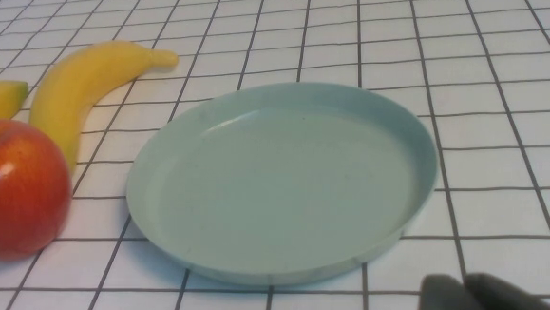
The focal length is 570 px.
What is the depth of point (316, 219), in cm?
33.9
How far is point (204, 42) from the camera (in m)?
0.555
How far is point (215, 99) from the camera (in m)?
0.424
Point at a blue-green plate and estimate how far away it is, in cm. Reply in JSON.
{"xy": [284, 180], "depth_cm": 37.0}
